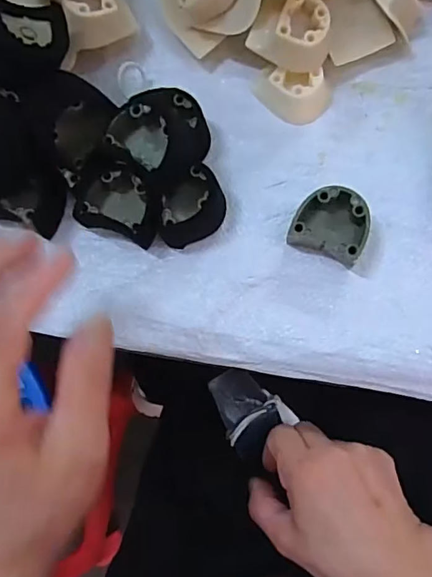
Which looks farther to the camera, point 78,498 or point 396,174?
point 396,174

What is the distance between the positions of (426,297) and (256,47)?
18.6cm

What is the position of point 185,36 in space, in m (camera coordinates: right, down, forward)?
(-0.020, -0.164, 0.343)

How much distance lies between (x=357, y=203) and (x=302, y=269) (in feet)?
0.172

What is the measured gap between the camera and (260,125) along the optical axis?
34.2 centimetres

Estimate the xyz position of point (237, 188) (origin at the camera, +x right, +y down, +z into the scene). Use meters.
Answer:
(0.014, -0.065, 0.335)

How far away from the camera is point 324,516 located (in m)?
0.282

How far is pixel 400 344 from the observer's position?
30.4 cm

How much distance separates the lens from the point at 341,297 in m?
0.315

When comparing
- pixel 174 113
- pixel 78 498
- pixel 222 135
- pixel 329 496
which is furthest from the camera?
pixel 222 135

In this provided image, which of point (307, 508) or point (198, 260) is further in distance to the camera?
point (198, 260)

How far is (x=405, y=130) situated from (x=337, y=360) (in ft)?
0.517

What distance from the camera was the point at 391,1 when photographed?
31.1cm

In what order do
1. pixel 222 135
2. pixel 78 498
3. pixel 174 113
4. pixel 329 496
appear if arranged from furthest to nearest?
pixel 222 135
pixel 174 113
pixel 329 496
pixel 78 498

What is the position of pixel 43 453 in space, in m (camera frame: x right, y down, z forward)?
(-0.069, 0.066, 0.196)

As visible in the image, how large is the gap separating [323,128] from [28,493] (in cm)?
27.7

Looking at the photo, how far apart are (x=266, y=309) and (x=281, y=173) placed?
91 mm

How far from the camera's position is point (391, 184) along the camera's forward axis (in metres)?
0.326

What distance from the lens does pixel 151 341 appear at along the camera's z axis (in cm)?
31.7

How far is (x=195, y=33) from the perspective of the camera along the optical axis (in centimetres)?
34.1

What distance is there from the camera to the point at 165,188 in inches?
12.29

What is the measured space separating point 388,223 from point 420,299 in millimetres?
53
